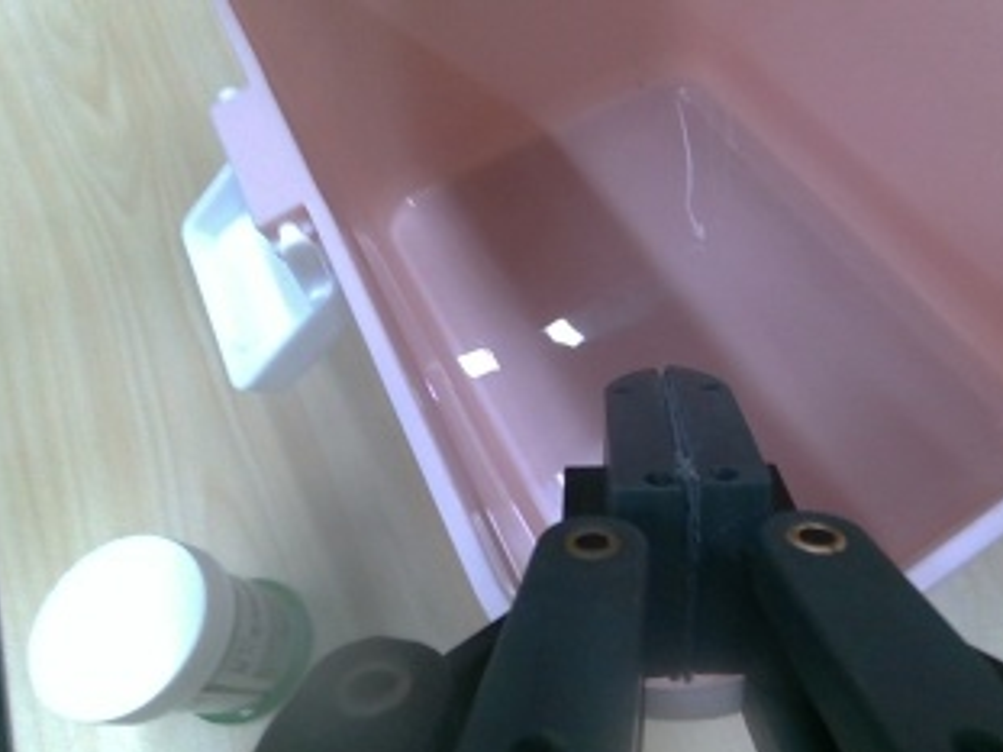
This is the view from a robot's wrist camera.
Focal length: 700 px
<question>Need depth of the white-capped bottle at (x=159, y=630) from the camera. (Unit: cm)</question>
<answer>Approx. 15.4 cm.</answer>
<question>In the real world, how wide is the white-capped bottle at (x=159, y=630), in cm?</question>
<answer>Approx. 3.7 cm.</answer>
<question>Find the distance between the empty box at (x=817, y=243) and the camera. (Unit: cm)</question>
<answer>Approx. 24.5 cm.</answer>
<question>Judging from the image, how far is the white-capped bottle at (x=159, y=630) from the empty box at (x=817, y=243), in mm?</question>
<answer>Approx. 222 mm.</answer>
